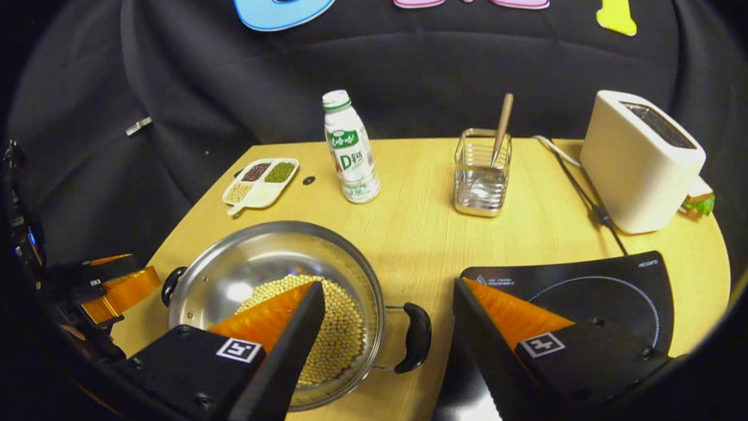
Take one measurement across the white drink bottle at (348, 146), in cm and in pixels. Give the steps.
Real span ≈ 6.0 cm
Edge pixels: (330, 152), (368, 140)
Apparent span = √((368 - 330)² + (152 - 140)²) = 40 px
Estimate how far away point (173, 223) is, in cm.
80.4
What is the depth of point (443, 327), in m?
0.236
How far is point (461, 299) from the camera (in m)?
0.126
